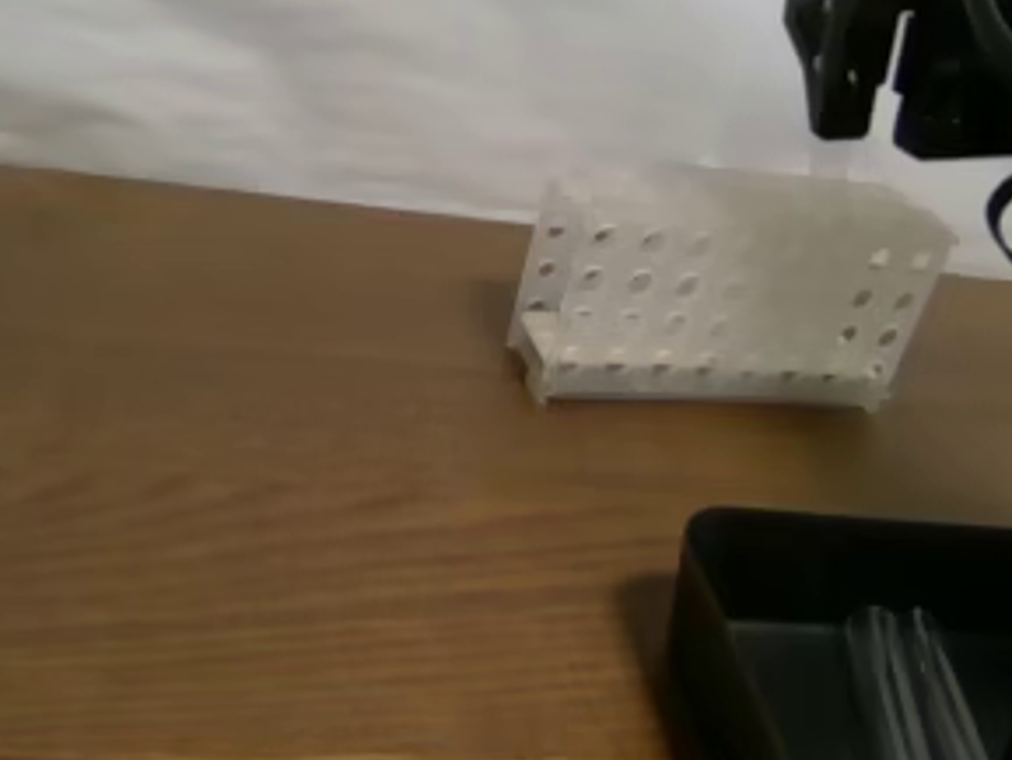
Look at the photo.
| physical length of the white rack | 0.187 m |
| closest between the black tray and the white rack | The black tray |
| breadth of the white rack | 0.105 m |
